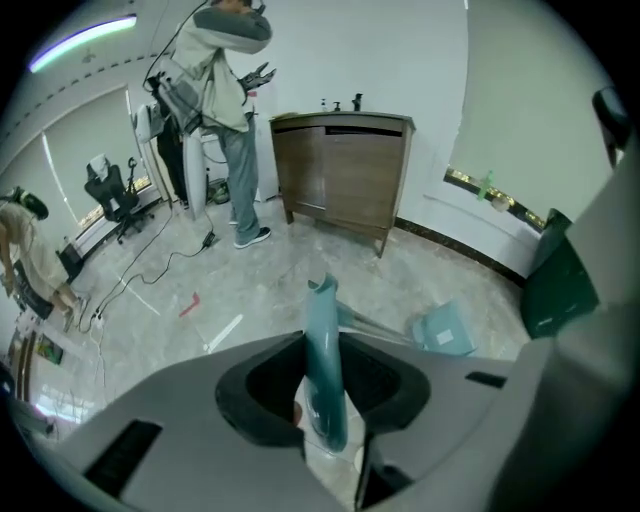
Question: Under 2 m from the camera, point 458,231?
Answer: yes

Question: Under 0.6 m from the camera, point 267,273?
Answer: no

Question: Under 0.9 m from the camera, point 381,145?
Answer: yes

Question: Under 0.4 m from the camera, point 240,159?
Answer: no

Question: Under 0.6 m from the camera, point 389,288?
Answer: no

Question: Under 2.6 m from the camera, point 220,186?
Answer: yes

